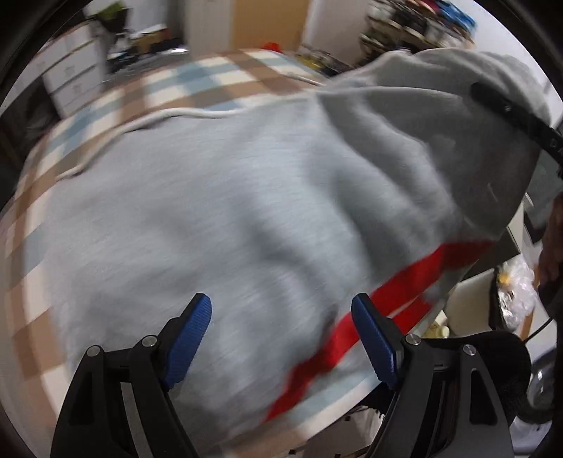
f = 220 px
Q: Could you work out the distance between the spot at 157,310 and the large light-grey hoodie at 211,197? Reply in plain English.
A: The spot at 157,310 and the large light-grey hoodie at 211,197 sit about 8.7 cm from each other.
Q: whats closer to the camera the spot at 157,310 or the large light-grey hoodie at 211,197
Reply in plain English.
A: Of the spot at 157,310 and the large light-grey hoodie at 211,197, the camera is closer to the spot at 157,310.
Q: So which is further, the spot at 313,298 or the spot at 373,178? Reply in plain English.
A: Depth comparison of the spot at 313,298 and the spot at 373,178: the farther is the spot at 373,178.
Q: Report the depth value at the spot at 172,235. Reply in plain English.
A: Seen from the camera, the spot at 172,235 lies at a depth of 13.7 cm.
Q: Which object lies further away from the lens, the spot at 191,319 or the spot at 273,377? Reply in plain English.
A: Of the pair the spot at 191,319 and the spot at 273,377, the one farther out is the spot at 273,377.
Q: Find the distance between the spot at 110,234 and the camera. Reply in plain English.
A: The camera's distance to the spot at 110,234 comes out to 13.2 cm.
Q: Estimate, in the real 3D scene, the distance from the spot at 373,178 to the spot at 191,319. Reply in plain English.
A: Straight-line distance, the spot at 373,178 to the spot at 191,319: 15.4 cm.
Q: Determine the distance from the spot at 313,298 to the spot at 110,234. Reply in plain English.
A: The actual distance between the spot at 313,298 and the spot at 110,234 is close to 15.9 cm.
